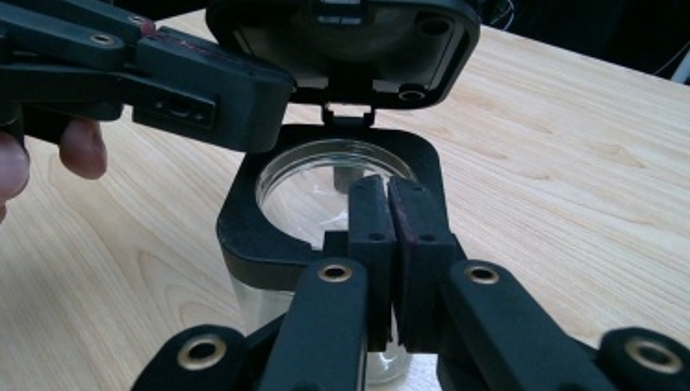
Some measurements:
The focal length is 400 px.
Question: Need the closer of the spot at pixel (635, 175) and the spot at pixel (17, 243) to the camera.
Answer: spot at pixel (17, 243)

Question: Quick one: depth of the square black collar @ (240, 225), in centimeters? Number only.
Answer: 10.6

